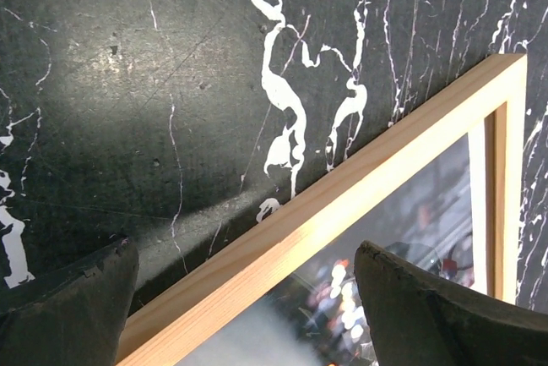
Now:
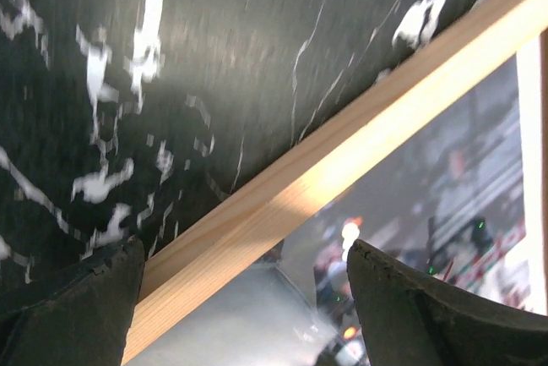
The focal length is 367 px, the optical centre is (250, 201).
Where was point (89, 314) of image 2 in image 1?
on the gripper
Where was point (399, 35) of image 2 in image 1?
[270, 167]
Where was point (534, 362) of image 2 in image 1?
on the gripper
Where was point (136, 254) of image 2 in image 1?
on the gripper
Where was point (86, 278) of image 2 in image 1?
on the gripper
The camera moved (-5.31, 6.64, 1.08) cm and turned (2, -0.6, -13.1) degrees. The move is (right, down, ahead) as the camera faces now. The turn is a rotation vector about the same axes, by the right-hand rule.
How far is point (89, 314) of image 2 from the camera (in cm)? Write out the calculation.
In image 1: it moves with the camera, so can't triangulate
Depth ~ 9.9 cm
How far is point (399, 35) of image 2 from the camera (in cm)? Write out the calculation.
In image 1: (270, 167)
Lens distortion: small
Without the rotation = (270, 167) rotated by (-2, 0.6, 13.1) degrees = (279, 186)
Parallax in y = 186 - 35 = 151 px
Pixels from centre = 186 - 201 = -15 px
Depth = (focal length * move down - pixels from centre * move ahead) / parallax = (367 * 6.64 - (-15) * 1.08) / 151 = (2436.88 - (-16.2)) / 151 = 2453.08 / 151 = 16.2 cm
